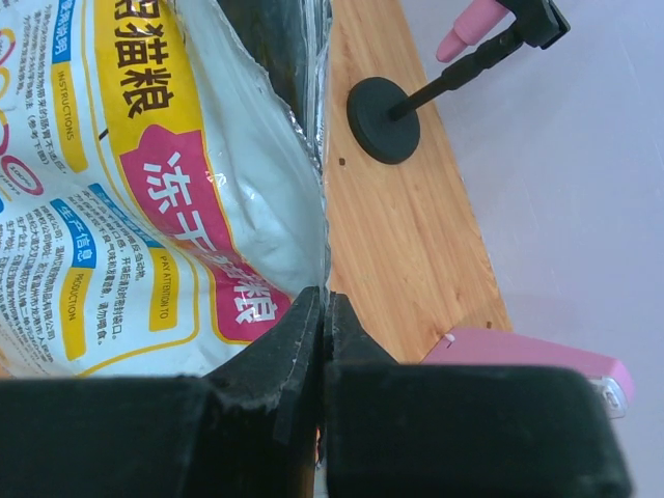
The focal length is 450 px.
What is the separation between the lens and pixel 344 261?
0.48 m

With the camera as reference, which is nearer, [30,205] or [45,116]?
[45,116]

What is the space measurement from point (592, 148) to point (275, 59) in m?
0.48

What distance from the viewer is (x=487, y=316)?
1.986 ft

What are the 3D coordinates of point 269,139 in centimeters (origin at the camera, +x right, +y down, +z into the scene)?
(-1.8, -3.2, 13.0)

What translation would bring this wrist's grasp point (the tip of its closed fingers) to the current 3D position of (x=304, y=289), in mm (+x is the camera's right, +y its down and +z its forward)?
(-6, -4, -8)

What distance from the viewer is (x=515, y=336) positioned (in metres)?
0.49

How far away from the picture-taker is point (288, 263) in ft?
0.46

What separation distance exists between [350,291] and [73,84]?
14.11 inches

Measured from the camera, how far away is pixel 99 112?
0.15 metres

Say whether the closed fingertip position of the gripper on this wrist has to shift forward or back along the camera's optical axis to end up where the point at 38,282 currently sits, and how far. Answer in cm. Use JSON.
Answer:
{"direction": "forward", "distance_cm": 2.3}

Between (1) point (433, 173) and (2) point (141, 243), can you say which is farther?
(1) point (433, 173)

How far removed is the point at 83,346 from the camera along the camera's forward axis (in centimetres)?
16.0

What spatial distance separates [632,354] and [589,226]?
0.16m

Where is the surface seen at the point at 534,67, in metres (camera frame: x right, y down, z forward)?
(0.240, -0.214, 0.515)

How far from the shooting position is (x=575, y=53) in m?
0.48

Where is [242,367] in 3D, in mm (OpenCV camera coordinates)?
(-17, 22, 84)

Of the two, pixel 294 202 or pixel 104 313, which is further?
pixel 104 313

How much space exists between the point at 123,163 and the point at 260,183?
4.8cm

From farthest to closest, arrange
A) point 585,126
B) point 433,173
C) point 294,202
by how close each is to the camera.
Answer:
point 433,173, point 585,126, point 294,202

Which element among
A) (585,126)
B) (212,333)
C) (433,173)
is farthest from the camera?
(433,173)

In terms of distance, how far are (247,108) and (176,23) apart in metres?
0.04

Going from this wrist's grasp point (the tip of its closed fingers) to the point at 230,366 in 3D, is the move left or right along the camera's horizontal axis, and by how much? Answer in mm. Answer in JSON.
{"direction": "left", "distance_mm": 17}

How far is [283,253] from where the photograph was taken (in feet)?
0.46

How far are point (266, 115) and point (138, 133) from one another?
0.04 metres

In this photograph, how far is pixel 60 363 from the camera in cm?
16.2

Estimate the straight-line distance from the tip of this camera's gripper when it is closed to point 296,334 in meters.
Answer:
0.05
